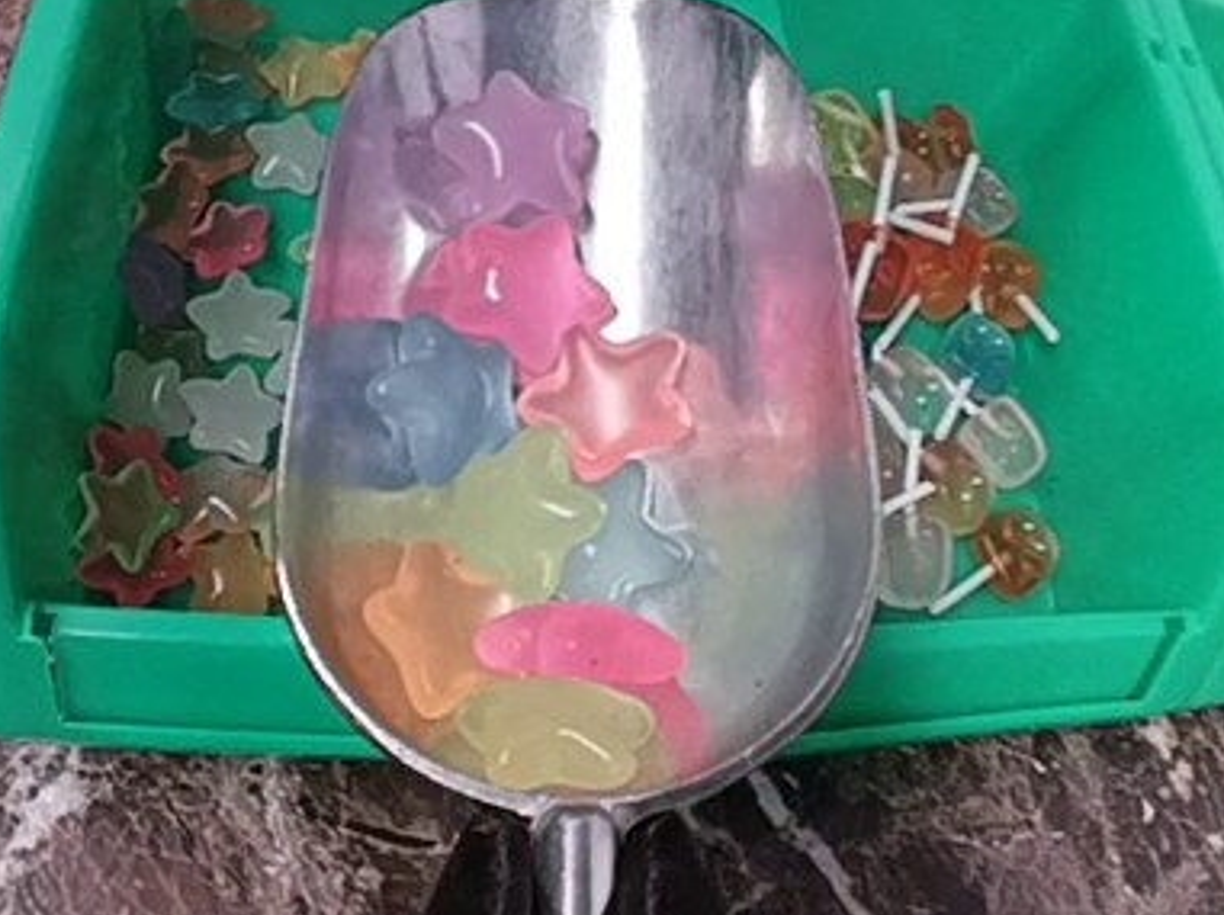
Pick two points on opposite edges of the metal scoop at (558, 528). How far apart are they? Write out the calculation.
Actual span ~ 5.7 cm
Endpoints: (277, 528), (875, 528)
Span in pixels = 875 - 277 = 598 px
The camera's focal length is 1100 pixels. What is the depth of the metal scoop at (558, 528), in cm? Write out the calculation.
Distance = focal length * actual span / span in pixels = 1100 * 5.7 / 598 = 10.5 cm
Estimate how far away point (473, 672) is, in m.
0.095
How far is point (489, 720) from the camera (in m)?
0.092
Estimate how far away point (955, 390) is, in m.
0.256
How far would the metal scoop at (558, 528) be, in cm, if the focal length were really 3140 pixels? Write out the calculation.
Distance = focal length * actual span / span in pixels = 3140 * 5.7 / 598 = 29.9 cm
